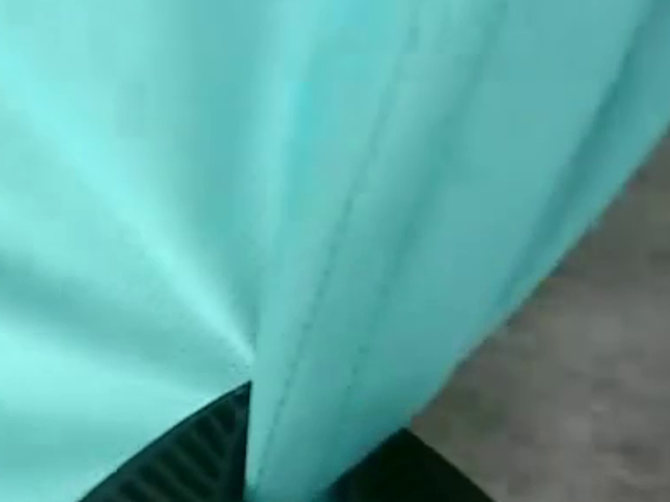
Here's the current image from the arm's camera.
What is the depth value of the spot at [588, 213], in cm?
From the viewpoint of this photo, the spot at [588, 213] is 10.8 centimetres away.
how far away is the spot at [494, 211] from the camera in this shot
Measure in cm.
From the viewpoint of this photo, the spot at [494, 211] is 10.5 centimetres away.
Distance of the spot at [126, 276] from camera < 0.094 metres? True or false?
False.
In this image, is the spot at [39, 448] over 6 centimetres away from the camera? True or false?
True.
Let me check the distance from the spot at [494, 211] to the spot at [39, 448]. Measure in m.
The spot at [494, 211] and the spot at [39, 448] are 0.100 metres apart.
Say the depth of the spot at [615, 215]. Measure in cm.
The spot at [615, 215] lies at roughly 11.1 centimetres from the camera.
